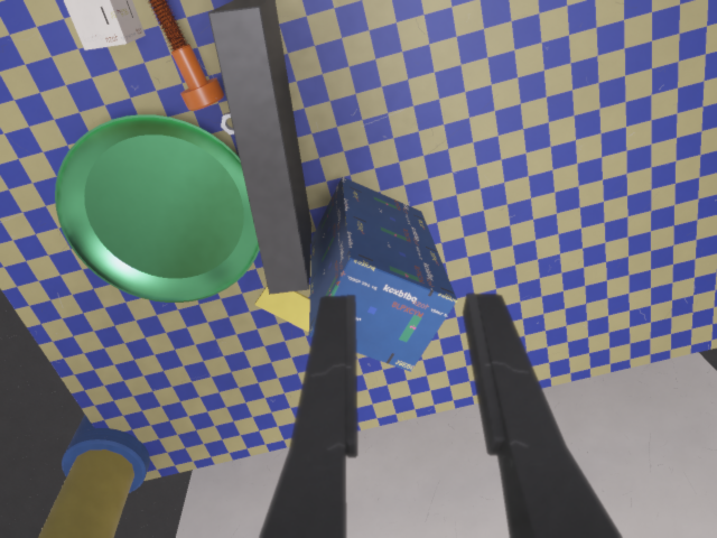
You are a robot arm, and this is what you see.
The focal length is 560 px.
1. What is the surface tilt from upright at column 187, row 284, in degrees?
63°
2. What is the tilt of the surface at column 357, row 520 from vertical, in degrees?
0°
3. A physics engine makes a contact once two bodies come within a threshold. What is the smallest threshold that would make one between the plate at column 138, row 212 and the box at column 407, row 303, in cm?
4 centimeters
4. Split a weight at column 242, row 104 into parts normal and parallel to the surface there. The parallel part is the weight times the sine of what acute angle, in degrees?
0°
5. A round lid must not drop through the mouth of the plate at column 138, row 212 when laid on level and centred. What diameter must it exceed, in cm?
17 centimeters
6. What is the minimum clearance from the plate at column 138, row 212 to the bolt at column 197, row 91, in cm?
1 centimeter
